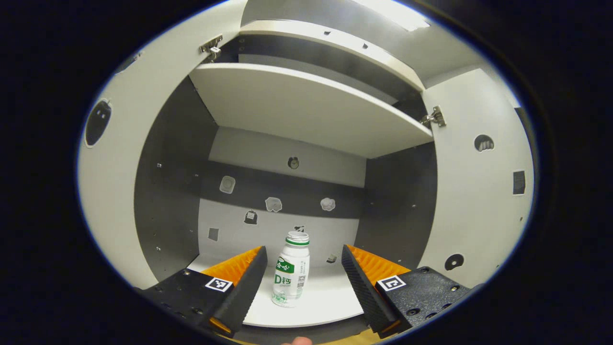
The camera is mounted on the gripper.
**Question:** What's the depth of the point at <404, 263> in this frame?
**Answer:** Estimated at 0.240m.

**Question:** Calculate the distance from the point at <404, 263> to the point at <374, 225>.
**Answer:** About 0.172m apart.

**Question:** Which sits closer to the camera, the point at <190, 115> or the point at <358, 243>, in this frame?
**Answer:** The point at <190, 115>.

